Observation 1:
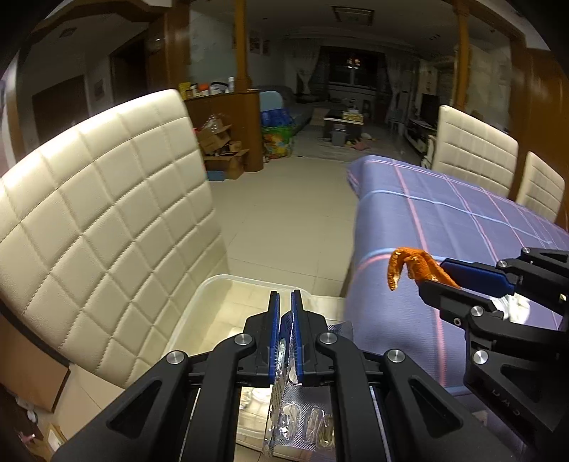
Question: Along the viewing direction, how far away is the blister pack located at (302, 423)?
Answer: 90 millimetres

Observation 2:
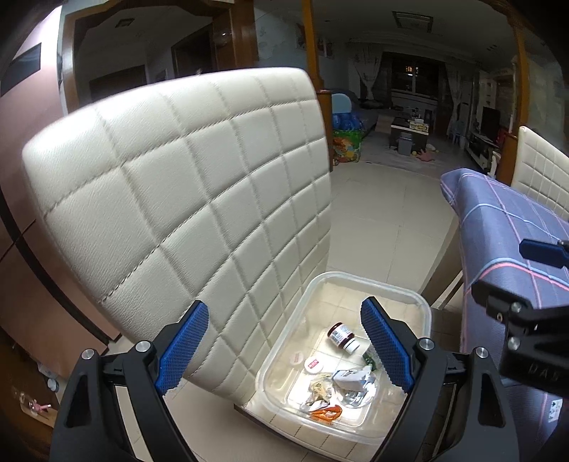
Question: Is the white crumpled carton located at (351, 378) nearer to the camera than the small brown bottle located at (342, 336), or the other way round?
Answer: the white crumpled carton

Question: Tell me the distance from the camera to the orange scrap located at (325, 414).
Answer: 309 millimetres

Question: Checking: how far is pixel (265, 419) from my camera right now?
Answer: 325 millimetres

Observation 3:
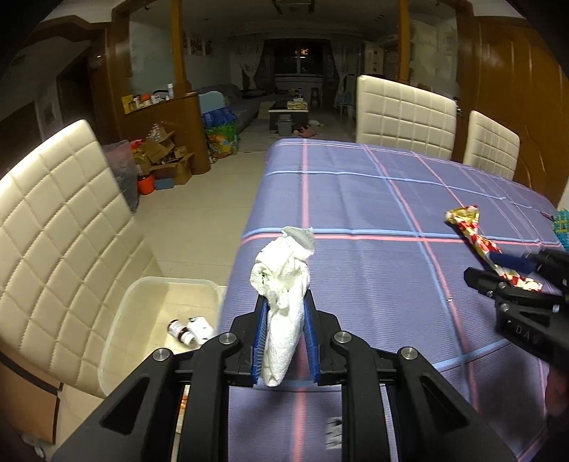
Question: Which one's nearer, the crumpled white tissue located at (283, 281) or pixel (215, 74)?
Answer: the crumpled white tissue located at (283, 281)

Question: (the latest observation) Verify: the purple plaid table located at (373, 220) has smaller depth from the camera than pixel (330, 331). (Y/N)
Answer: N

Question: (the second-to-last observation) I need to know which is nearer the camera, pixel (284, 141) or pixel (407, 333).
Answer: pixel (407, 333)

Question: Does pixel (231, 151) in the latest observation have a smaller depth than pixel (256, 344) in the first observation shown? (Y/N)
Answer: N

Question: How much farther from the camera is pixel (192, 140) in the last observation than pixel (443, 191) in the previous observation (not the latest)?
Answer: 1375 millimetres

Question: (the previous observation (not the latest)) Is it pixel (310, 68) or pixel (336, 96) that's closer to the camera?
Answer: pixel (310, 68)

